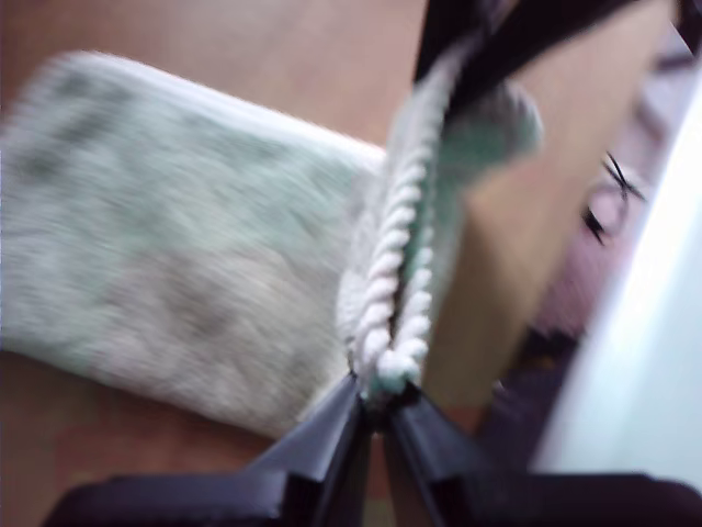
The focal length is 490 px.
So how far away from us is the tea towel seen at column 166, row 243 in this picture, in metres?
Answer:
It's about 0.207 m away.
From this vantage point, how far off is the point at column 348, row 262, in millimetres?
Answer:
I'd estimate 202 mm.
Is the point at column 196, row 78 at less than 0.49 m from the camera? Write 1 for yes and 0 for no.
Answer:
1
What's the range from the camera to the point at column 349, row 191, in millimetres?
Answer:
It's about 214 mm away.
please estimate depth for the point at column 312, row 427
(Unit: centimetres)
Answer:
Approximately 9.5 cm.
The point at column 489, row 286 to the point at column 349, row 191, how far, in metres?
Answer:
Just about 0.076 m.
